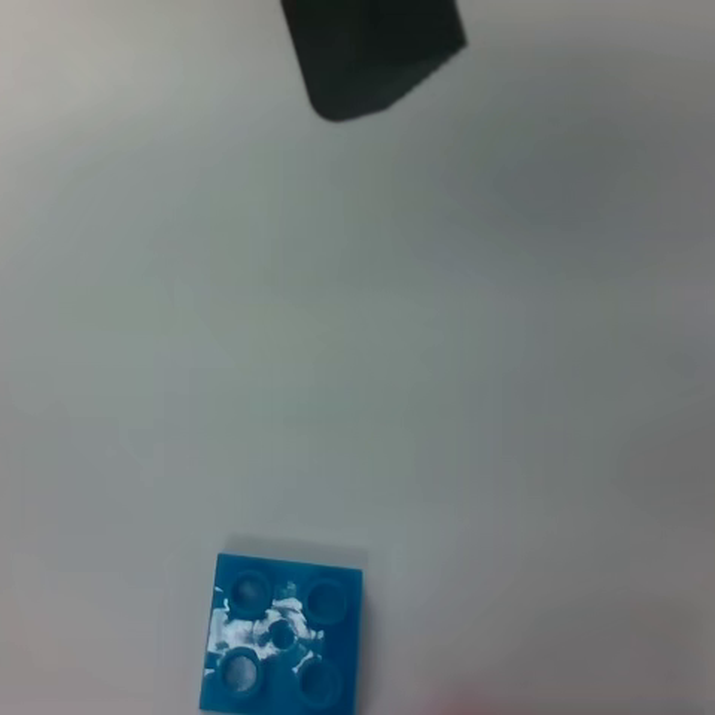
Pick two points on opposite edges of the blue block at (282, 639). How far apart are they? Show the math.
Actual span ~ 3.1 cm
Endpoints: (209, 631), (358, 648)
Span in pixels = sqrt((358 - 209)**2 + (648 - 631)**2) = 150 px
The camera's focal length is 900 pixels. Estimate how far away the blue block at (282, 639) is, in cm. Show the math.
Distance = focal length * actual span / span in pixels = 900 * 3.1 / 150 = 18.6 cm
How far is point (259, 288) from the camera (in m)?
0.218
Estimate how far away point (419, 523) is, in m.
0.199
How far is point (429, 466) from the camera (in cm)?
20.3
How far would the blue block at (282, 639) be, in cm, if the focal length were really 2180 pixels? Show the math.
Distance = focal length * actual span / span in pixels = 2180 * 3.1 / 150 = 45.1 cm
